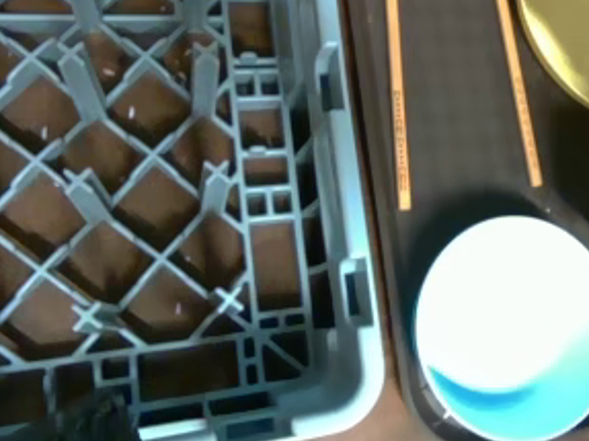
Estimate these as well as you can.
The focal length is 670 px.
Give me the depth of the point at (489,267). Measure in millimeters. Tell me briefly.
Looks like 376 mm.

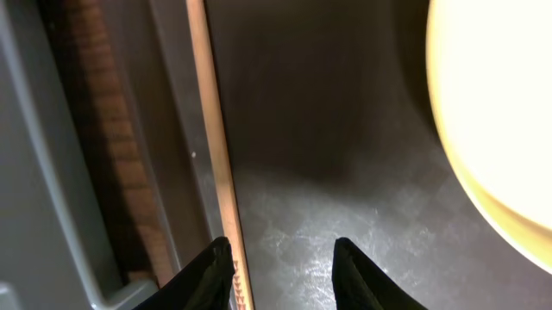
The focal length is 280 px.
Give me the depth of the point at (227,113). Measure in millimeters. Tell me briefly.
Looks like 123 mm.

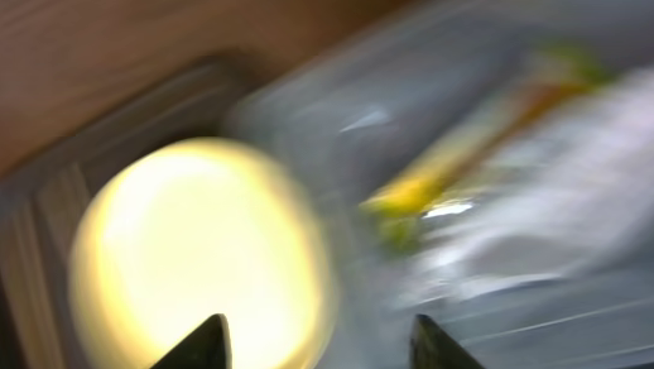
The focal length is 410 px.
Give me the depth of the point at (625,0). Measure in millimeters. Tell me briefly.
Looks like 205 mm.

